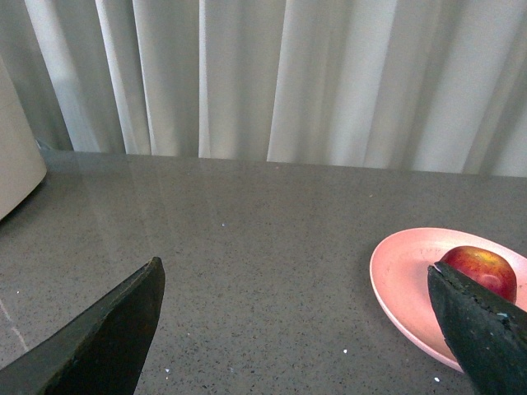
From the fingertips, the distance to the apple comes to 343 mm.
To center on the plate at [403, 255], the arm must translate right.
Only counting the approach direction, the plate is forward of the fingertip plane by 282 mm.
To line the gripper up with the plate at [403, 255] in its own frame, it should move 189 mm right and 225 mm down.
